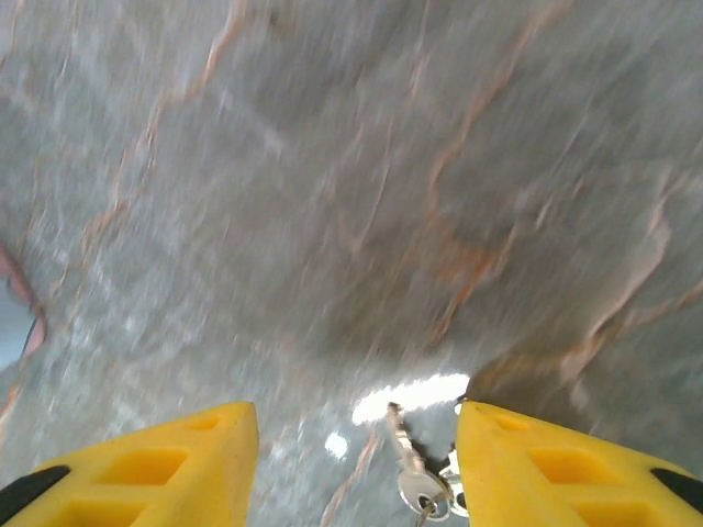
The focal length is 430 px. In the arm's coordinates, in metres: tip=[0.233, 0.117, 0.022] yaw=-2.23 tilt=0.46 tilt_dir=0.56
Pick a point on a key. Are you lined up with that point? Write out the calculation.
Key: pixel (425, 493)
Spot straight below the gripper: (376, 395)
Gap right in the picture ~ 0.013 m
Gap up in the picture ~ -0.024 m
Picture right, in the arm's axes = (cos(yaw), sin(yaw)) = (cos(-2.23), sin(-2.23)) = (-0.612, -0.790)
Picture up, in the arm's axes = (-sin(yaw), cos(yaw)) = (0.790, -0.612)
Move = gap right * picture right + gap up * picture up = 0.013 * (-0.612, -0.790) + (-0.024) * (0.790, -0.612) = (-0.027, 0.004) m
New position = tip + move = (0.233, 0.117) + (-0.027, 0.004) = (0.206, 0.121) m
Length of the move = sqrt((-0.027)**2 + 0.004**2) = 0.027 m
Lined up (within 0.02 m)? 0.027 >= 0.02, so no
